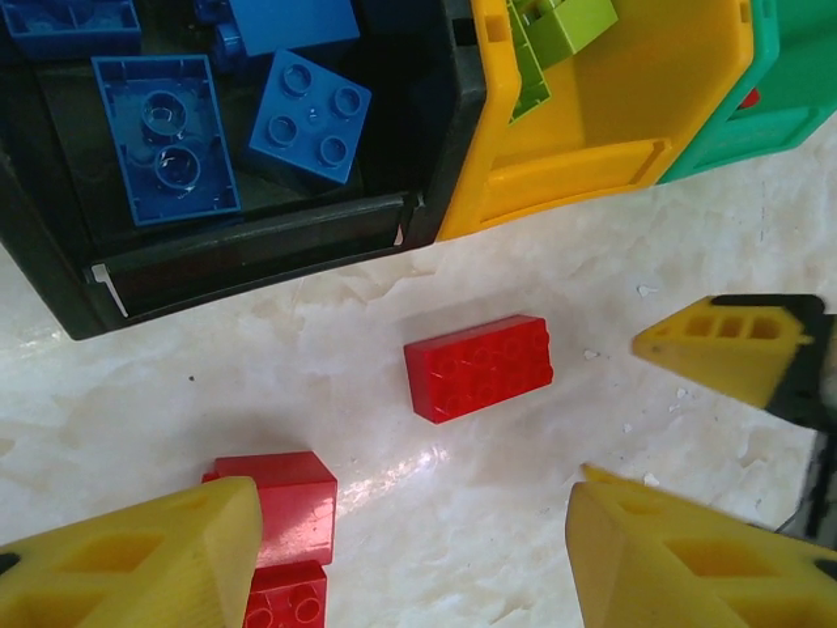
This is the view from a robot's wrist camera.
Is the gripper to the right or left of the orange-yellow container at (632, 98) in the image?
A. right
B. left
B

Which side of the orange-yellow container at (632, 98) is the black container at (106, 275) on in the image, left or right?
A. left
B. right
A

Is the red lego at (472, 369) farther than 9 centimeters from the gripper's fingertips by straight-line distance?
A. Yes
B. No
A

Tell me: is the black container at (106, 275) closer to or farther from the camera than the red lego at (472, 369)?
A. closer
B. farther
A

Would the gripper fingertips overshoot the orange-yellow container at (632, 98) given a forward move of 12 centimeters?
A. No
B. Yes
A

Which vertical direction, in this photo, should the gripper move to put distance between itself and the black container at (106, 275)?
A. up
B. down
B

